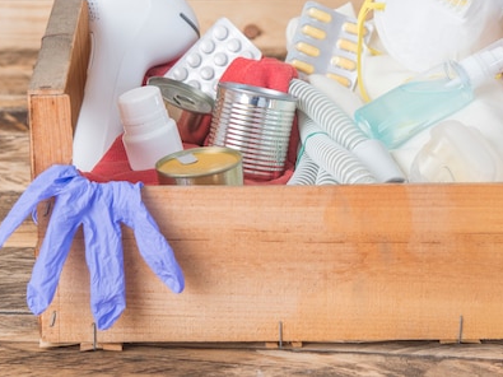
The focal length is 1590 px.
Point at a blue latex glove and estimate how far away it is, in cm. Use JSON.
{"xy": [96, 237], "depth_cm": 119.9}
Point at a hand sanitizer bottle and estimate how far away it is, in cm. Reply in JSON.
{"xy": [432, 94], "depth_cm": 140.2}
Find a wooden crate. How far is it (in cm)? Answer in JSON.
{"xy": [420, 233], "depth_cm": 122.6}
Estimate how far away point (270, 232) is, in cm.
122.2
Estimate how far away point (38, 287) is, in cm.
119.1
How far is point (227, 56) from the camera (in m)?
1.562
